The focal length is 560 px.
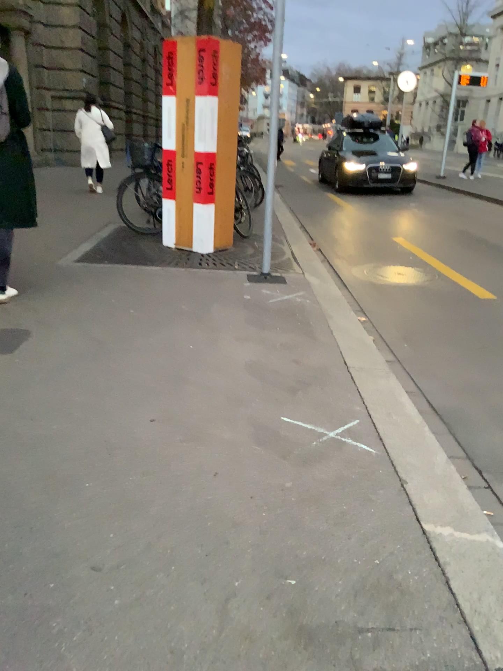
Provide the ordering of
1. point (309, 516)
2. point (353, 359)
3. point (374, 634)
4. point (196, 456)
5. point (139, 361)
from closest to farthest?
point (374, 634), point (309, 516), point (196, 456), point (139, 361), point (353, 359)

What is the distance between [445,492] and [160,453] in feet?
3.54

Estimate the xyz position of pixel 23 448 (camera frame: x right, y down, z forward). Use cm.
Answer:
(-87, 46, 213)

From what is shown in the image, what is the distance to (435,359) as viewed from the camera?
3.50 m

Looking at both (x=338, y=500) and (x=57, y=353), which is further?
(x=57, y=353)

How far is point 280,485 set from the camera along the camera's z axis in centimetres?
201

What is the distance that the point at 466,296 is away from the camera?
4.80m

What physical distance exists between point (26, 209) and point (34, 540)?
2.76 meters

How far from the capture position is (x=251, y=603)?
150 cm

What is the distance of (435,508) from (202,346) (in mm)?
1693

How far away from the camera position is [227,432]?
7.69 feet

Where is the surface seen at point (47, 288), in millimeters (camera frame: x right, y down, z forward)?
(-1520, -297, 4156)

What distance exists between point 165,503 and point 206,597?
0.43 meters

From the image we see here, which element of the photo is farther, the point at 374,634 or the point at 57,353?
the point at 57,353

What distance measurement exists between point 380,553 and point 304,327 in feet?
6.98

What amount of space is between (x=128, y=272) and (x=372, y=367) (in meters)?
2.47

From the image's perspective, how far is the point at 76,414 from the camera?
7.89 feet

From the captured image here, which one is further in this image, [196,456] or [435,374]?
[435,374]

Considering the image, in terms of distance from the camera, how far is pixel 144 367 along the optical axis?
2918 mm

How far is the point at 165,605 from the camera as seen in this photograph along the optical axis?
4.83ft

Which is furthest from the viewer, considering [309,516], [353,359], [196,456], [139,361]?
[353,359]

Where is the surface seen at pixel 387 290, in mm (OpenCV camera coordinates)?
(1208, -327, 4891)

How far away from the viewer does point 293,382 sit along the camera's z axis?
285 centimetres
